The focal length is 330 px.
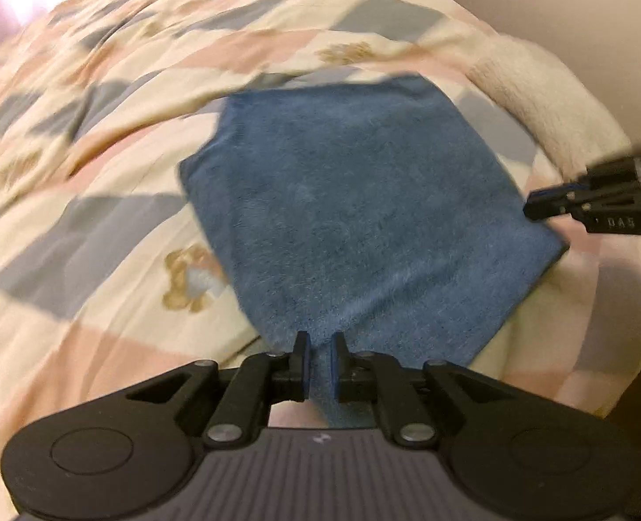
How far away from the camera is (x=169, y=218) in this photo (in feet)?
0.764

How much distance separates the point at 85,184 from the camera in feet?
0.867

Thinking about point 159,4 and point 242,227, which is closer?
point 242,227

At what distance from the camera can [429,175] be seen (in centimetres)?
23.9

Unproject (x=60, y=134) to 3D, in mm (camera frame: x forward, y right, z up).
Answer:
(294, -333, 160)

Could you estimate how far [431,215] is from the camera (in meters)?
0.226

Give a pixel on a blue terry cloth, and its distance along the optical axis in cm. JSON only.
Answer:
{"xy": [364, 207], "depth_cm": 22.1}

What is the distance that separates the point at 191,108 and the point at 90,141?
13.1 centimetres

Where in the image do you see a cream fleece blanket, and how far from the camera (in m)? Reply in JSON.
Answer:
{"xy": [548, 97], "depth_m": 0.319}

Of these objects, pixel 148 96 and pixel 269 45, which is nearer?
pixel 148 96

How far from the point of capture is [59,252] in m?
0.209

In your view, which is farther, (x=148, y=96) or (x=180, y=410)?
(x=148, y=96)

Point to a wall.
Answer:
[592, 23]

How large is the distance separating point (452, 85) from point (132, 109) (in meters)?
0.414

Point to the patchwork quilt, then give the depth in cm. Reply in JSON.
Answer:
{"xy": [86, 154], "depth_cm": 28.7}

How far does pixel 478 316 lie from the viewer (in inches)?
7.58

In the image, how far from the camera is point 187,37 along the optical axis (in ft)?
1.327

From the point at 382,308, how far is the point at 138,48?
0.551 meters

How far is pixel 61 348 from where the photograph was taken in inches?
6.73

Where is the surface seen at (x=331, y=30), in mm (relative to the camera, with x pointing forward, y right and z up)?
(417, 17, 359)

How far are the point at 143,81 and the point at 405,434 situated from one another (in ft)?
1.571
